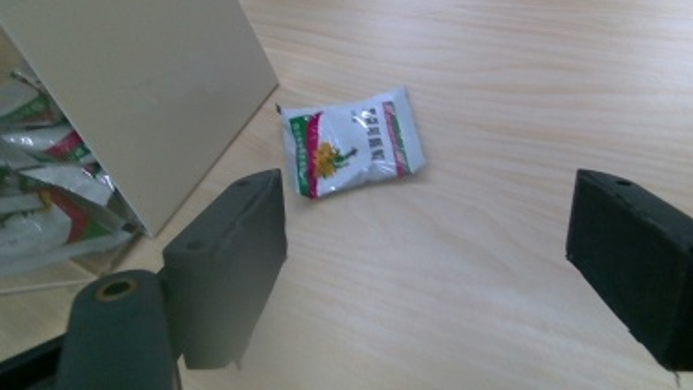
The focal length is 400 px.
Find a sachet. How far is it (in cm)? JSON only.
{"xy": [352, 141], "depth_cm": 22.5}
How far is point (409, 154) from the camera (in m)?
0.219
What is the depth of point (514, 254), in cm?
17.8
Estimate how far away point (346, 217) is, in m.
0.204
